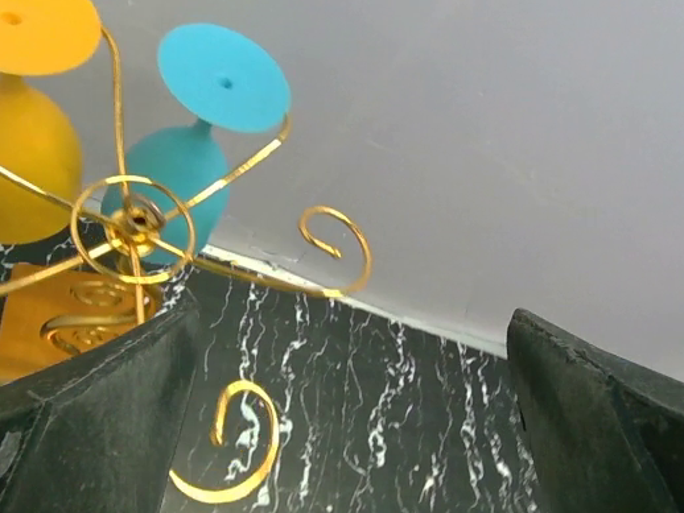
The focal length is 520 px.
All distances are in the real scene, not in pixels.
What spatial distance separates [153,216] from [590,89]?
0.385 m

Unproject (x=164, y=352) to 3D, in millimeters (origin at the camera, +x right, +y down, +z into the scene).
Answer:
(-41, 23, 122)

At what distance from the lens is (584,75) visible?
0.429 metres

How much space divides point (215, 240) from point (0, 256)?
219mm

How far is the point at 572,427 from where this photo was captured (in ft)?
0.329

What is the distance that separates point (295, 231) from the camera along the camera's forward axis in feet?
2.071

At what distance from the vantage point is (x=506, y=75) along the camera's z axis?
43.6cm

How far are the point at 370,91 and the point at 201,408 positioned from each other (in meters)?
0.362

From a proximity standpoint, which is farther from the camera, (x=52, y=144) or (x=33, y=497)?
(x=52, y=144)

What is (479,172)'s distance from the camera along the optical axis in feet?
1.751

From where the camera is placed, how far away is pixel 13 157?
0.948ft

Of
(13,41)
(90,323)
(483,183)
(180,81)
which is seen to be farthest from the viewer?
(483,183)

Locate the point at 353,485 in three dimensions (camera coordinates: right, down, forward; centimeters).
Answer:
(1.3, 26.5, 59.7)

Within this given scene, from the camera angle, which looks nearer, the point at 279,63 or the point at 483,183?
the point at 279,63

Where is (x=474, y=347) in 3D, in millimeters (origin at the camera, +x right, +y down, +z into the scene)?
(207, 142, 801)

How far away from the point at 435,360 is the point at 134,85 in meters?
0.524

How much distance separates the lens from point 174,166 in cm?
33.4

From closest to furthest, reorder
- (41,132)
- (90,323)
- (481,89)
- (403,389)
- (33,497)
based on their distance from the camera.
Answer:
1. (33,497)
2. (41,132)
3. (90,323)
4. (481,89)
5. (403,389)

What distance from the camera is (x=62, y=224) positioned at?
1.187 feet

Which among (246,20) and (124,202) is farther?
(246,20)

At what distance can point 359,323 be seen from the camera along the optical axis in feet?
2.309

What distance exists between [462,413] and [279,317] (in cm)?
30.3

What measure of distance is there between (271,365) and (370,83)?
338 mm
